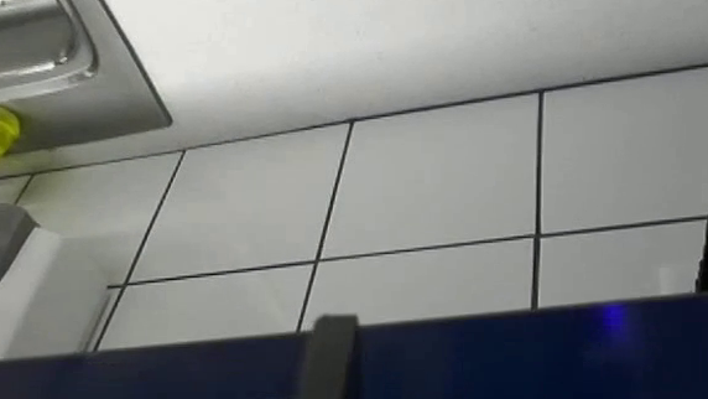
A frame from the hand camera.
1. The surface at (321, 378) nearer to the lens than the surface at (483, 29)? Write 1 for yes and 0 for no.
1
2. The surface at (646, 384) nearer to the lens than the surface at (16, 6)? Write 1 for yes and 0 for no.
1
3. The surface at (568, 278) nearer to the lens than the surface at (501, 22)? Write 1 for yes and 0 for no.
1
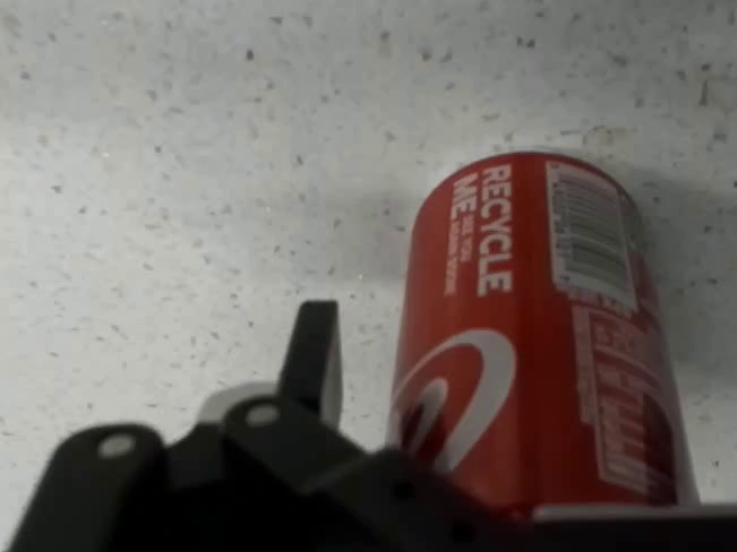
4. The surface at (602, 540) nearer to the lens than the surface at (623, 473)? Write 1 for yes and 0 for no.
1
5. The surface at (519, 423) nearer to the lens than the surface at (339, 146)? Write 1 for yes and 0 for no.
1
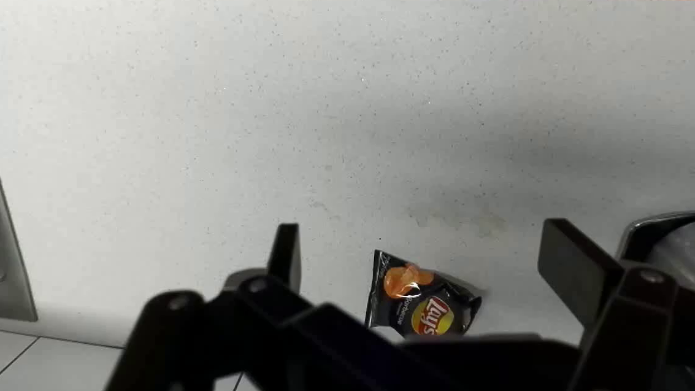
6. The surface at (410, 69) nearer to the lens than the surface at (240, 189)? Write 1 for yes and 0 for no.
1
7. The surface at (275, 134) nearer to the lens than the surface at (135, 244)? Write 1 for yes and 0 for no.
1
